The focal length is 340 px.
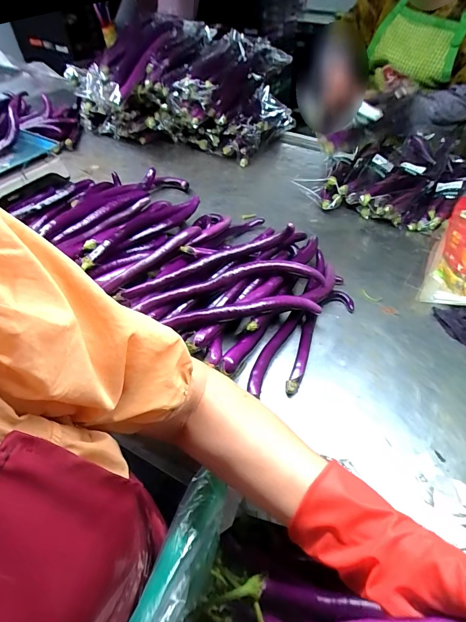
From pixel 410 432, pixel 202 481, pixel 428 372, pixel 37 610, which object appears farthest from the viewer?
pixel 428 372

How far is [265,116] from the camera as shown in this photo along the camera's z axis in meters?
1.156

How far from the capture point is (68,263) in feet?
0.740

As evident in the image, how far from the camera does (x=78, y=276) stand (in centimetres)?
22.6

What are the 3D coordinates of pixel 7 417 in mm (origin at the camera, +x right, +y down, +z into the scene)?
(-121, 57, 185)

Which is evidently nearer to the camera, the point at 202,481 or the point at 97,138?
the point at 202,481

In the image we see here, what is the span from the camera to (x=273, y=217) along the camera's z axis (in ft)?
3.205

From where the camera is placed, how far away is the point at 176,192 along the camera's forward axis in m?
0.997

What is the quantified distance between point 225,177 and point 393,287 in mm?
624

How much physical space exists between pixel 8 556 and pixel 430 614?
24.9 centimetres

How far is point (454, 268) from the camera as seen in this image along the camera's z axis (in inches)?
29.64

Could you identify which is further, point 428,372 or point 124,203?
point 124,203

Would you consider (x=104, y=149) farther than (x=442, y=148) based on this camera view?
Yes

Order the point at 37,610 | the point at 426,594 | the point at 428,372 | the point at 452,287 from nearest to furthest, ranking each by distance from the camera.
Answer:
the point at 37,610
the point at 426,594
the point at 428,372
the point at 452,287

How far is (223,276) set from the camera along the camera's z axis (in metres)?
0.651

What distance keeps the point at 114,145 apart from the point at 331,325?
0.988 m

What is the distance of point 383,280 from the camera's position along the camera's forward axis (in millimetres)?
764

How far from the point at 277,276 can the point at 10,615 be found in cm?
57.8

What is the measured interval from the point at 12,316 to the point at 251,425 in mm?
212

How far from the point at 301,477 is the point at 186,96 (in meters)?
1.074

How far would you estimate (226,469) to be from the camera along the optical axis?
304 millimetres

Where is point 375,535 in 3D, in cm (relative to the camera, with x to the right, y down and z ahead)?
(10.3, 16.2, 24.9)

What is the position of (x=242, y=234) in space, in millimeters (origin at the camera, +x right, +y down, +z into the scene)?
(25, -193, 871)
